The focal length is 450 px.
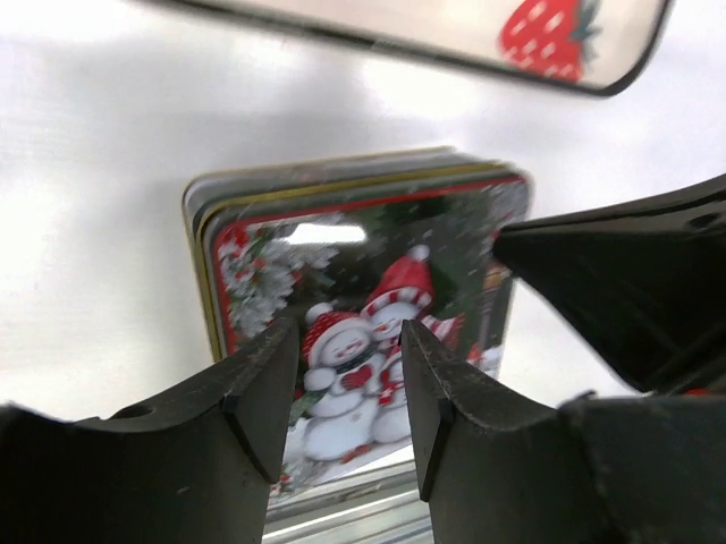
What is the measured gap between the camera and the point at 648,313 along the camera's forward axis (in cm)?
15.1

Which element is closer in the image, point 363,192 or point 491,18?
point 363,192

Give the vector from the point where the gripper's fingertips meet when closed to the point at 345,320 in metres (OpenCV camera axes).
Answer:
(-0.004, 0.003, 0.056)

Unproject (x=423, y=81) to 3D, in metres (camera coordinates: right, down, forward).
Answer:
(0.032, -0.111, 0.249)

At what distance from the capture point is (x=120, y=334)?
0.229 meters

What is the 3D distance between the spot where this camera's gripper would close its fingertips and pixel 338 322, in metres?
0.055

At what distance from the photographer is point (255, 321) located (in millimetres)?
181

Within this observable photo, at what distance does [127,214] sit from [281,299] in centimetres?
9.0

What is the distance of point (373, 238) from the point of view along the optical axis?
0.642 feet

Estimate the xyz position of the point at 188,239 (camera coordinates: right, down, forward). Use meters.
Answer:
(-0.089, -0.019, 0.221)

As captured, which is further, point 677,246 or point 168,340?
point 168,340

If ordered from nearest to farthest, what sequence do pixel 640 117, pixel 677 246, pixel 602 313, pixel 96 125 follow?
pixel 677 246, pixel 602 313, pixel 96 125, pixel 640 117

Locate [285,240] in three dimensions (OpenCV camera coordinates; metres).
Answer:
(-0.032, -0.015, 0.174)

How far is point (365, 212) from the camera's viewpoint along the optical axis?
0.188 m

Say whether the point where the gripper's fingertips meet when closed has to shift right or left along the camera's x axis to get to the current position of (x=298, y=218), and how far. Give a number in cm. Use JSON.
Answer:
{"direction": "left", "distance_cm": 2.0}

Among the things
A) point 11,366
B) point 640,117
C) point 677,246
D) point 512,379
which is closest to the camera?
point 677,246

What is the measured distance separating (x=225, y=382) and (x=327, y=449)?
16.2 centimetres

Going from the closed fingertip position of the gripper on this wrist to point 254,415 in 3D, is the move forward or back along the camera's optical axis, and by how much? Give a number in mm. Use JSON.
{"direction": "back", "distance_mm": 49}

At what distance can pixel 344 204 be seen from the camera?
0.183 metres

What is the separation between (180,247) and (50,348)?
0.079 metres

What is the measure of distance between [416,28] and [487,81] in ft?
0.195

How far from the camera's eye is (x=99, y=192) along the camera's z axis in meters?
0.199

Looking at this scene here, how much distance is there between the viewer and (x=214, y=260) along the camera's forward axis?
0.162 metres

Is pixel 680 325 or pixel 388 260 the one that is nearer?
pixel 680 325

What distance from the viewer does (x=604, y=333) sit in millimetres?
164

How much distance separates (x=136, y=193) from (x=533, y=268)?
18.0cm
